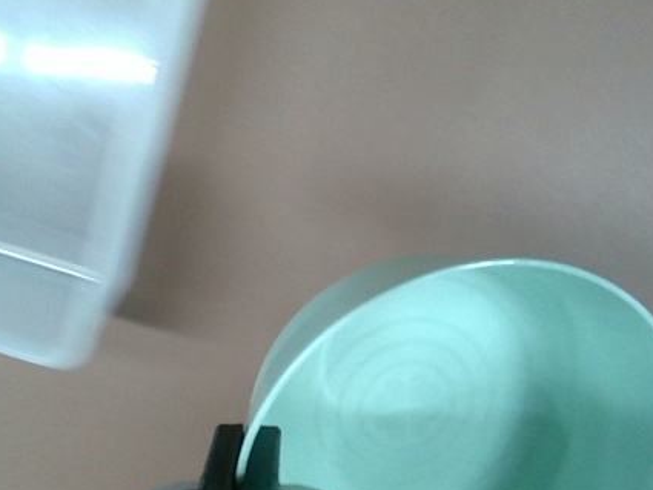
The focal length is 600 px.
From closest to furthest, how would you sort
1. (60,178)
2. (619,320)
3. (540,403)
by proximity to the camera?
1. (619,320)
2. (540,403)
3. (60,178)

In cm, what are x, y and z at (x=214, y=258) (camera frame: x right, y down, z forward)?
(-6.5, 0.8, 33.8)

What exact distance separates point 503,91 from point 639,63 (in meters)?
0.075

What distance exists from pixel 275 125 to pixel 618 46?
0.189 metres

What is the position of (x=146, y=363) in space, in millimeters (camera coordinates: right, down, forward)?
(-107, 70, 346)

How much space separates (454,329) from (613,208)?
0.676 feet

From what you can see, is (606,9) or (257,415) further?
(606,9)

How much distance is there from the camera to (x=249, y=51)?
1.052ft

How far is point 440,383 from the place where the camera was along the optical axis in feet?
0.634

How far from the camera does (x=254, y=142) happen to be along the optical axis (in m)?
0.329

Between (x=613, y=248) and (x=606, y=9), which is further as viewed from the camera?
(x=613, y=248)

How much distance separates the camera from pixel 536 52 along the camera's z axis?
331 mm

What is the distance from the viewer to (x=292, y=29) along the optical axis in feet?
1.051

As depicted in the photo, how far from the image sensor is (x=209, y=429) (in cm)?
35.6

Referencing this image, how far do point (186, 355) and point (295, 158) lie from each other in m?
0.132

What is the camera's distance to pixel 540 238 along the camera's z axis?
1.144 feet

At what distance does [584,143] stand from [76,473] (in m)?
0.358

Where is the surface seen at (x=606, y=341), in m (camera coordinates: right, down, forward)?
(0.077, 0.027, 0.170)

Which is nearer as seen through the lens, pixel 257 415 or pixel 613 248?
pixel 257 415

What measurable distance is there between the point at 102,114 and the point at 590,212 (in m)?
0.279

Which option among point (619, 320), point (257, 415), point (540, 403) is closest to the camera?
point (257, 415)

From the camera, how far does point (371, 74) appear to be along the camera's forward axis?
327mm

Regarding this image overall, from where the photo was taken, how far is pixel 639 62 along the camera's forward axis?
1.098 ft
